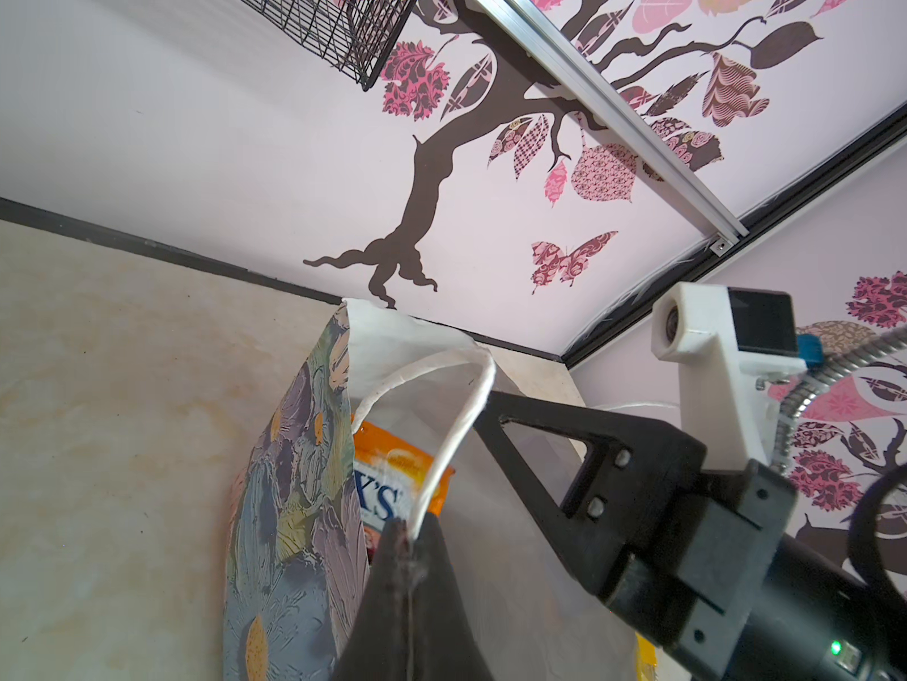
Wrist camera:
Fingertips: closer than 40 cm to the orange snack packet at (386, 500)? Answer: Yes.
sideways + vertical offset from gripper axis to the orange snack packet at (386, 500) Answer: Left 1.2 cm, then down 12.0 cm.
